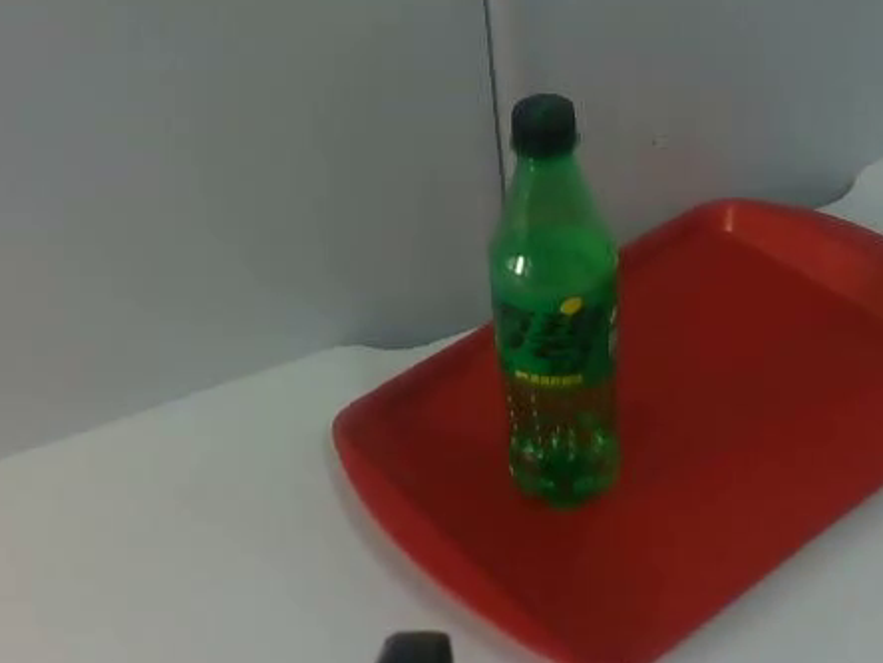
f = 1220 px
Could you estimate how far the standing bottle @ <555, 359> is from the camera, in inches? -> 23.9 inches
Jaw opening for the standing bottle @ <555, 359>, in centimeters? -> 6.2 centimeters
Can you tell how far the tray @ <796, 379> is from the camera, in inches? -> 29.7 inches
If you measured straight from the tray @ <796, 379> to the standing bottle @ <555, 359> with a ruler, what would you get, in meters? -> 0.217 meters
